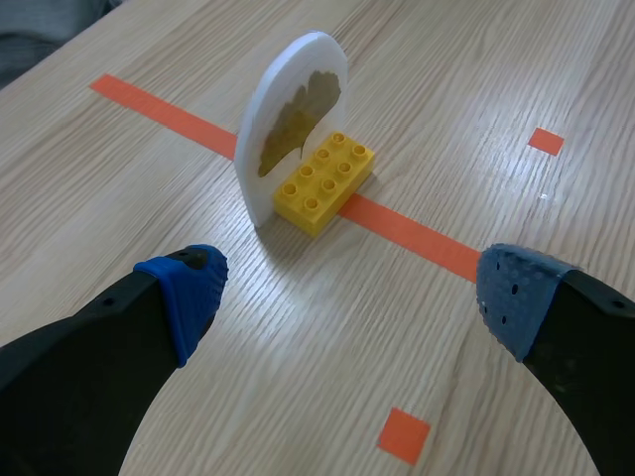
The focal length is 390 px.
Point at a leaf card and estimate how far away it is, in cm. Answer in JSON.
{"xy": [292, 129], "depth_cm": 20.4}
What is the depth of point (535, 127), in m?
0.274
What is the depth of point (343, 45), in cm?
32.7
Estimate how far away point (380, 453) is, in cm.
18.2
